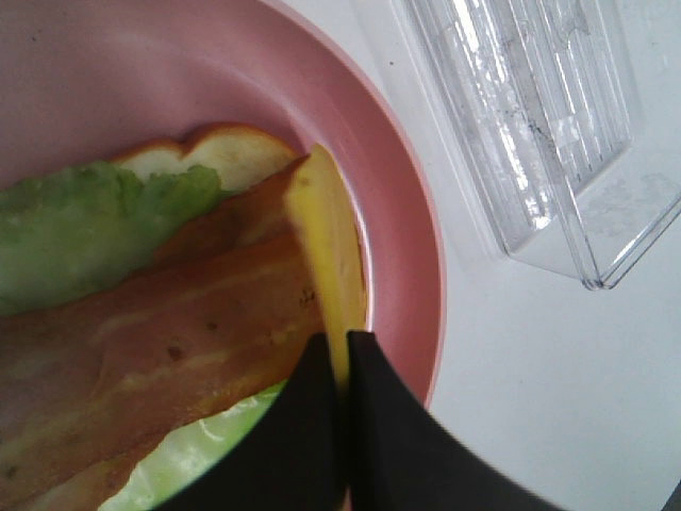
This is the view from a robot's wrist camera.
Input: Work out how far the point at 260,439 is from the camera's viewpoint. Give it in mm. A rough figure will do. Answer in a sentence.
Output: From where the picture was taken, the point at 260,439 is about 76 mm away.
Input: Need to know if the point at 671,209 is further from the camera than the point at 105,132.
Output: yes
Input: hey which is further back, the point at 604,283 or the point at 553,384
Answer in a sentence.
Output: Between the point at 604,283 and the point at 553,384, the object deeper in the scene is the point at 553,384.
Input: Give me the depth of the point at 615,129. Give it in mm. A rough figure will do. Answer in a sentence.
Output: As far as I can tell, the point at 615,129 is 300 mm from the camera.
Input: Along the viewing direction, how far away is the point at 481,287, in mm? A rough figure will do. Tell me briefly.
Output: The point at 481,287 is at a depth of 256 mm.
